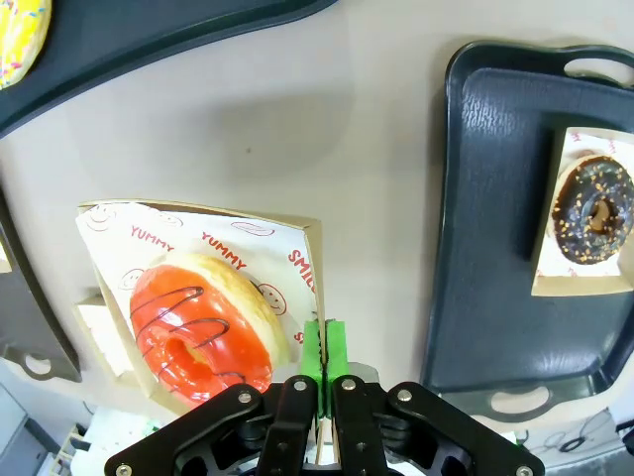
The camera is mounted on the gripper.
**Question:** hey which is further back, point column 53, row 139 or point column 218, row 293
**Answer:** point column 53, row 139

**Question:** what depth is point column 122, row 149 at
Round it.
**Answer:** 11 inches

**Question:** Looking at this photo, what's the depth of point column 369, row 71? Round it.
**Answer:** 9 inches

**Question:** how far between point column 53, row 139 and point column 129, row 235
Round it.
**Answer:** 10 inches

